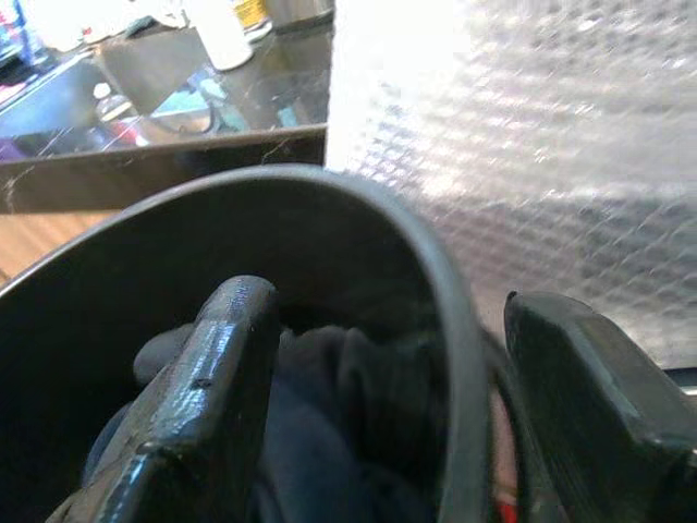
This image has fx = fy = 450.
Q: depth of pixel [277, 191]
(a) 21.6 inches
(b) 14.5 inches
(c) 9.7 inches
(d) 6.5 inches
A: (c) 9.7 inches
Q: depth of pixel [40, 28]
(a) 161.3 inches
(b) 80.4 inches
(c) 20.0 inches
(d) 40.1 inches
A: (d) 40.1 inches
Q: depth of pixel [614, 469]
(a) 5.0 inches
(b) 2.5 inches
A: (b) 2.5 inches
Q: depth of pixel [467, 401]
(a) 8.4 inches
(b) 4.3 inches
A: (b) 4.3 inches
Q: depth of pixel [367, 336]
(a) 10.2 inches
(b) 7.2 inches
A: (a) 10.2 inches
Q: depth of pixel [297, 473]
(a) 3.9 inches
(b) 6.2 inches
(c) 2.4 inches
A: (b) 6.2 inches
